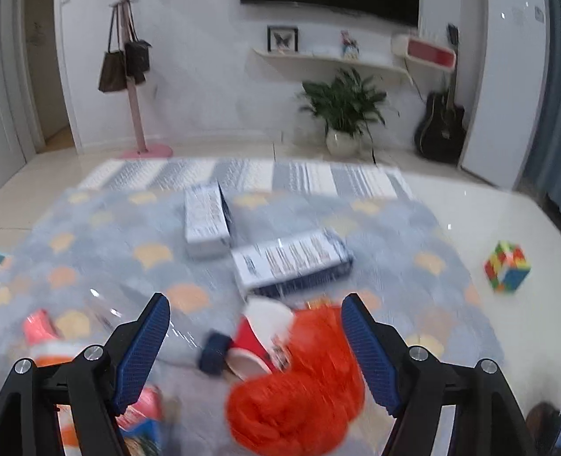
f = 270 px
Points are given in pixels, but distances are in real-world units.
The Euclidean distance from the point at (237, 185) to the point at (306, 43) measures 132cm.
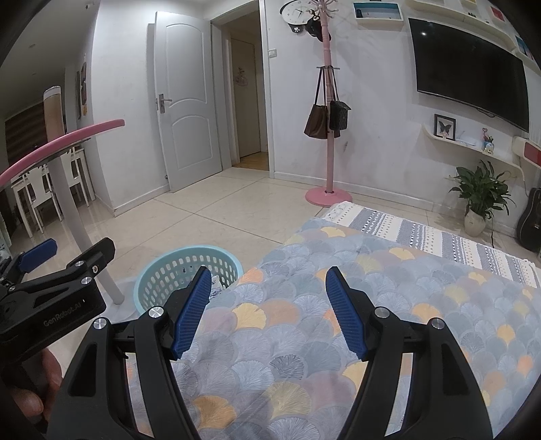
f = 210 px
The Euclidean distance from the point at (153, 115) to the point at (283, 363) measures 213cm.
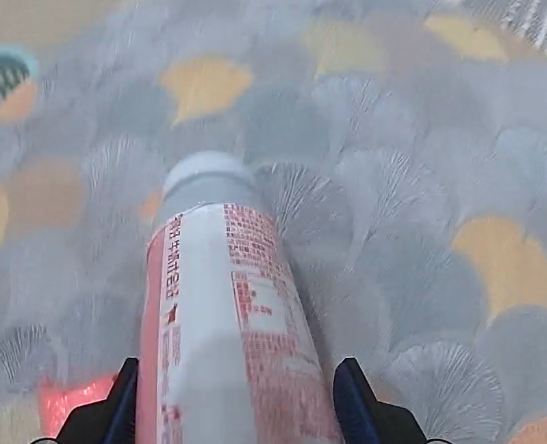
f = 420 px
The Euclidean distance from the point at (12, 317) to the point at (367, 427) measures 17cm.
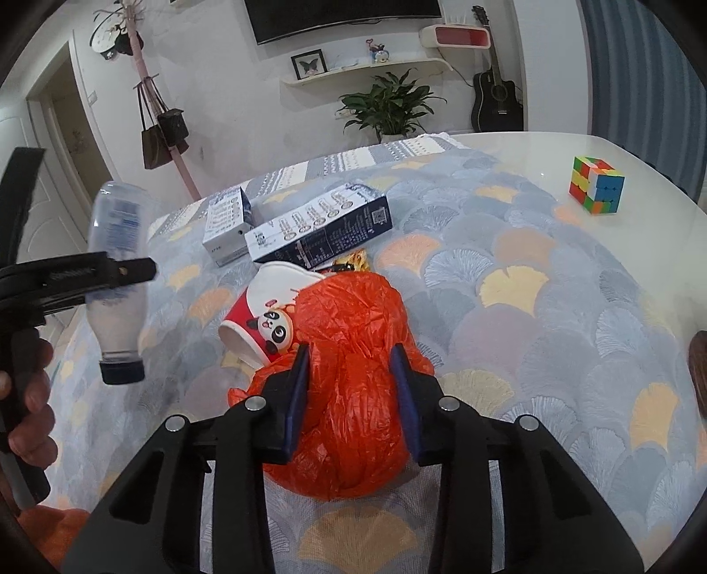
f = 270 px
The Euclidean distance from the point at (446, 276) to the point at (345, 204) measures 11cm.
